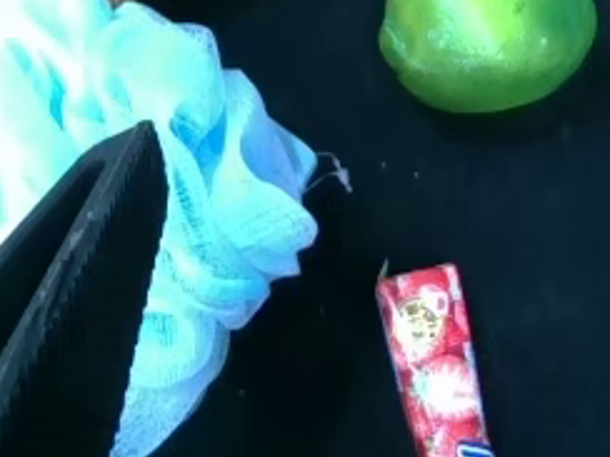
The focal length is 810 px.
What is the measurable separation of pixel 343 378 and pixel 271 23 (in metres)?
0.15

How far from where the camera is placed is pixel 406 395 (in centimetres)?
28.0

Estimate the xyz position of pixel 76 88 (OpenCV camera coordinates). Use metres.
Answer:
(-0.057, -0.036, 0.210)

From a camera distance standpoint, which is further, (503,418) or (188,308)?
(503,418)

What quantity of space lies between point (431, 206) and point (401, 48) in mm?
63

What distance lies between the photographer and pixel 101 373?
101 millimetres

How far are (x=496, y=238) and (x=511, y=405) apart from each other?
0.204 feet

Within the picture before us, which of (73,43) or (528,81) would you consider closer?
(73,43)

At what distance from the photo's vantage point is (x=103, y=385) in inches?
4.02

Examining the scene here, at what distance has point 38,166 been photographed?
0.20 meters

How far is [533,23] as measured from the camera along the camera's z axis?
0.27m

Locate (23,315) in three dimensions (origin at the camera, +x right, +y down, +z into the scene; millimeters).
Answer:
(-29, 9, 90)

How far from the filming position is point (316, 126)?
0.32 metres

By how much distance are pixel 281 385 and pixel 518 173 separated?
122mm

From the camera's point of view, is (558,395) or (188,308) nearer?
(188,308)

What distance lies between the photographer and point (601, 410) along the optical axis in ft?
0.95

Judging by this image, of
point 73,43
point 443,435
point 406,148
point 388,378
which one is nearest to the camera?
point 73,43

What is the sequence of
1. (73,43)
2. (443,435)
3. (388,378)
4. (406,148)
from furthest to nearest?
(406,148), (388,378), (443,435), (73,43)

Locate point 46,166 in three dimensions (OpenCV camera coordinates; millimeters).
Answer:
(-60, -15, 199)

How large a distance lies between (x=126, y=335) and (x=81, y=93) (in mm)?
116

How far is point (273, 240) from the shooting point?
223mm

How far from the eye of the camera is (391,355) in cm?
28.7
